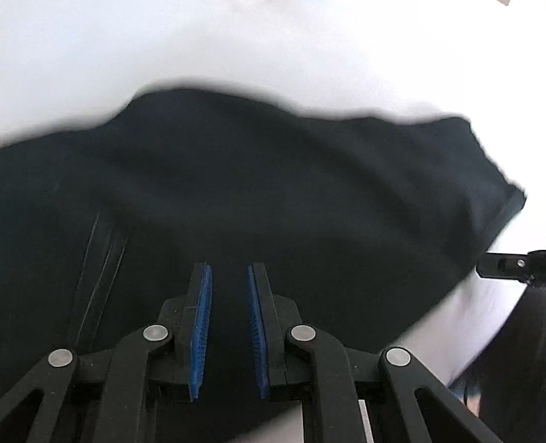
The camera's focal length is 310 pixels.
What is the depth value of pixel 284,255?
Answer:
206 millimeters.
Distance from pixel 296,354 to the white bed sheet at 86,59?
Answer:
428 millimeters.
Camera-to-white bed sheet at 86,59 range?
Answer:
319 millimeters.
